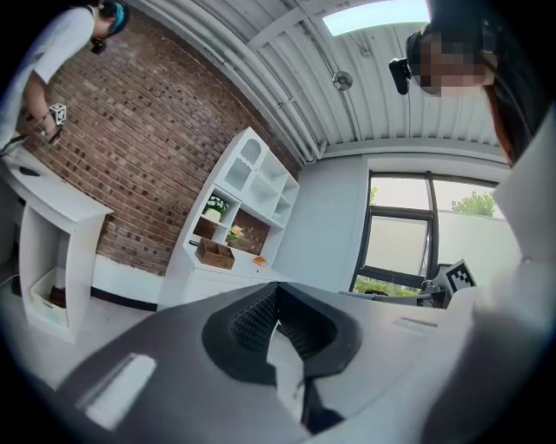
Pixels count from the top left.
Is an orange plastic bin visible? nope
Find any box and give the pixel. (215, 254)
